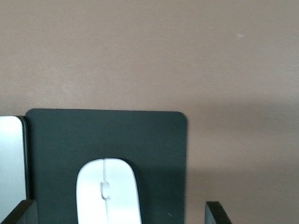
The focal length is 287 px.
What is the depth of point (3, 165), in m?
0.279
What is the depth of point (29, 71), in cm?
28.6
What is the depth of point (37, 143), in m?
0.288
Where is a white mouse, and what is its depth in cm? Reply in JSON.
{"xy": [111, 217], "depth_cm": 26.8}
